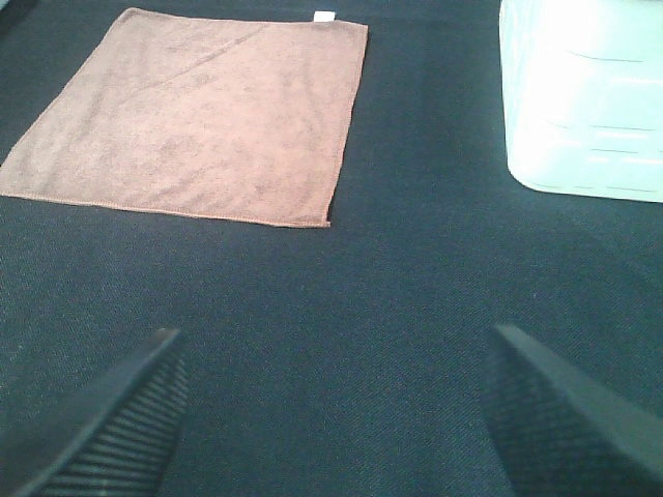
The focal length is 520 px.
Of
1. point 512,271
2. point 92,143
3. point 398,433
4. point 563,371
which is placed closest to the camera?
point 563,371

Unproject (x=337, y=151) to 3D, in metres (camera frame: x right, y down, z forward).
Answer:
(0.005, -0.077, 0.503)

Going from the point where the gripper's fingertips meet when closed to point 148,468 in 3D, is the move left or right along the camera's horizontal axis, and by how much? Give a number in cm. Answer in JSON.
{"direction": "left", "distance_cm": 3.4}

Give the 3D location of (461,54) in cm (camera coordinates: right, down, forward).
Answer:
(14.7, -20.0, 59.2)

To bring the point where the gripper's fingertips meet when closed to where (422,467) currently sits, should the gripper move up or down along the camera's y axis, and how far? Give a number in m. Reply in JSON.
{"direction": "down", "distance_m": 0.115}

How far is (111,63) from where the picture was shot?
0.602 metres

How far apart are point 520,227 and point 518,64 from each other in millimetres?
147

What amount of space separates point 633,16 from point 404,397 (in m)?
0.285

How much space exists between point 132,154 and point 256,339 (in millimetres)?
243

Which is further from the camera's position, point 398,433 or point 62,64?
point 62,64

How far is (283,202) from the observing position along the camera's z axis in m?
0.465

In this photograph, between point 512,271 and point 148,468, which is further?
point 512,271

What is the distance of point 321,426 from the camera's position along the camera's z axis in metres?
0.341

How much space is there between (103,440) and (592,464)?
7.3 cm

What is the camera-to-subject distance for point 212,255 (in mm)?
430

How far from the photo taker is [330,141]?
1.680 ft

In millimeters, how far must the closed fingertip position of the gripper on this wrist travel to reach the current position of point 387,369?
255

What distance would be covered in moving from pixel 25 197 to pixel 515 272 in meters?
0.434

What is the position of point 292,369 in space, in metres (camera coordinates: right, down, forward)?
(-0.028, 0.098, 0.366)

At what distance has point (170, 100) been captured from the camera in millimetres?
558

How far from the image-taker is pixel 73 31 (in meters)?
0.646

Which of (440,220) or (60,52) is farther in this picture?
(60,52)

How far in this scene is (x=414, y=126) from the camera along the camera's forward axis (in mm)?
521

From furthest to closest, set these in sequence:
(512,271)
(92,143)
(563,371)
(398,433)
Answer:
(92,143) > (512,271) > (398,433) > (563,371)

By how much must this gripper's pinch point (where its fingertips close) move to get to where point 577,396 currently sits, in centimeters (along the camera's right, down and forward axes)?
(4.0, -0.4, -3.5)

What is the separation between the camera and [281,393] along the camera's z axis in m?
0.355

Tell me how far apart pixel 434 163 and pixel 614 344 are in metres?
0.213
